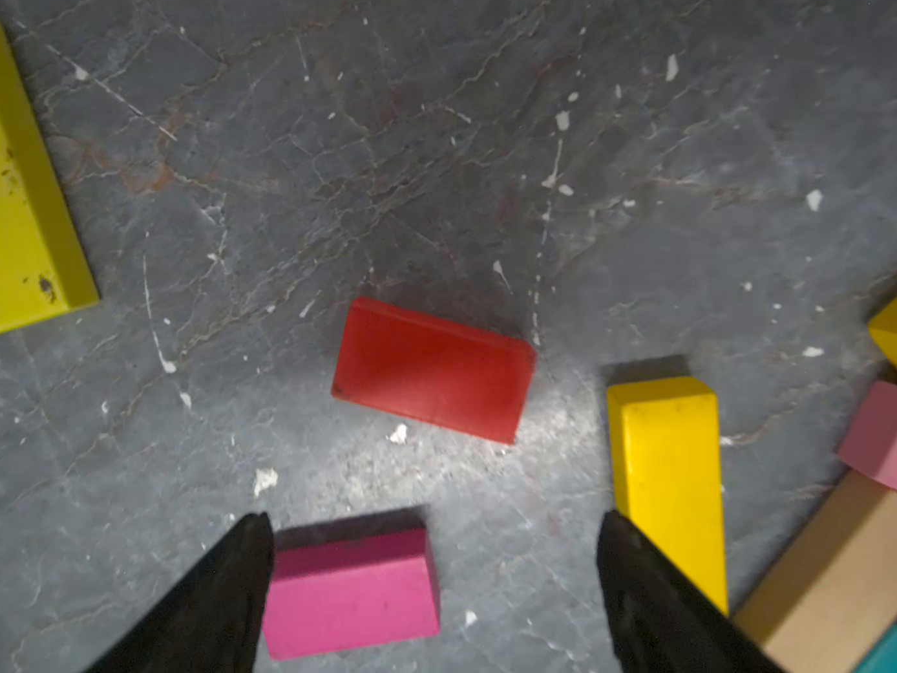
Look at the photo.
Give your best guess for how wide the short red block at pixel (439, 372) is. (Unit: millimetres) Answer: Roughly 31 mm.
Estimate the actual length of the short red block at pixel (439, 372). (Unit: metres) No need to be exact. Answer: That's around 0.06 m.
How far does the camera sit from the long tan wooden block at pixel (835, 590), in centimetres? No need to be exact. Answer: The camera is 14 cm from the long tan wooden block at pixel (835, 590).
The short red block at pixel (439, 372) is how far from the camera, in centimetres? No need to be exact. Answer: Close to 14 cm.
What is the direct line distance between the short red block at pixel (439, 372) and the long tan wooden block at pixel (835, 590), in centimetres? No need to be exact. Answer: Best guess: 15 cm.
